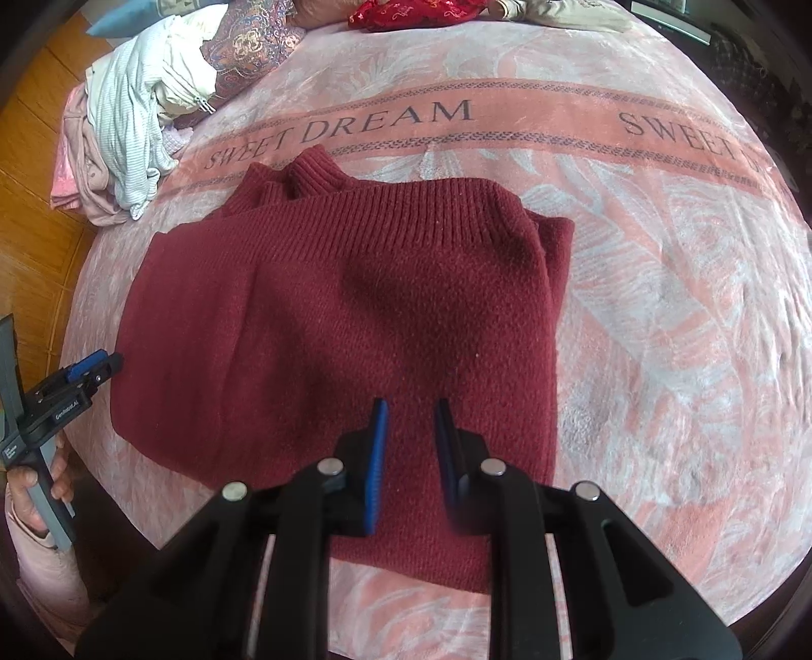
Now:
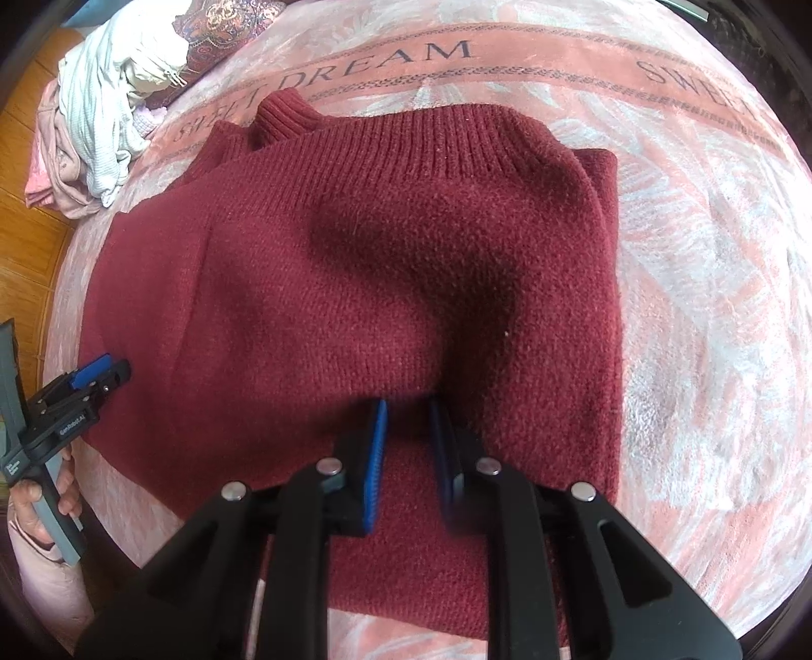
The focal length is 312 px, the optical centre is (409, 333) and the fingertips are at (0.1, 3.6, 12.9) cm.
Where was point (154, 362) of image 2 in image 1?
[206, 369]
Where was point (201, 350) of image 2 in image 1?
[253, 361]
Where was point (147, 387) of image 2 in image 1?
[196, 389]
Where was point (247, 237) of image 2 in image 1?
[291, 278]
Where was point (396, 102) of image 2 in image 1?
[406, 165]
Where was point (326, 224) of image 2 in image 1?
[355, 275]
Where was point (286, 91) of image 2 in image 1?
[315, 148]
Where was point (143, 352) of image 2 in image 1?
[192, 360]
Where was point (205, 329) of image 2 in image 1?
[256, 346]
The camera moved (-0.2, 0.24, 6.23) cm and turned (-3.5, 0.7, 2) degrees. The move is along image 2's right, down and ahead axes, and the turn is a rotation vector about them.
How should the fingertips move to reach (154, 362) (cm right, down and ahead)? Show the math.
In image 1: (206, 369)
Lens distortion: too large to triangulate
Depth by eye ~ 15.1 cm
Right of the camera ~ -16.5 cm
Down from the camera ~ 1.9 cm
Offset = (right, down, depth) - fingertips = (-16.5, 1.9, 15.1) - (0.1, 3.6, 12.9) = (-16.6, -1.7, 2.2) cm
If I closed now, would that point be between the fingertips? no
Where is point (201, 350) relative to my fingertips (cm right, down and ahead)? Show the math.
In image 1: (253, 361)
Lens distortion: too large to triangulate
Depth by eye ~ 14.6 cm
Right of the camera ~ -11.6 cm
Down from the camera ~ 1.0 cm
Offset = (right, down, depth) - fingertips = (-11.6, 1.0, 14.6) - (0.1, 3.6, 12.9) = (-11.7, -2.6, 1.7) cm
If I closed now, would that point be between the fingertips? no
